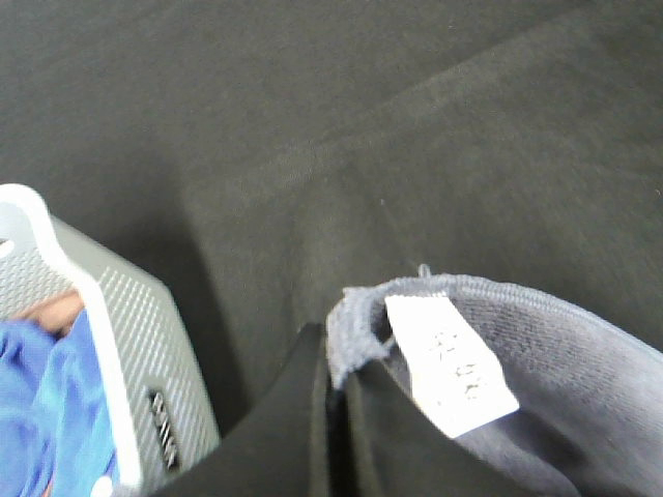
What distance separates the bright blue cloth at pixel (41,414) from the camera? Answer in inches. about 15.9 inches
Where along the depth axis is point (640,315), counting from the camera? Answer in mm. about 409 millimetres
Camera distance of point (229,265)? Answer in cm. about 51.5 centimetres
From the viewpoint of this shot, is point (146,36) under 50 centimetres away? no
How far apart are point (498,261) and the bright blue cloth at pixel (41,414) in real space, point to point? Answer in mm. about 394 millimetres
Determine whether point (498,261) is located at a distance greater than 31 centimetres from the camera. yes
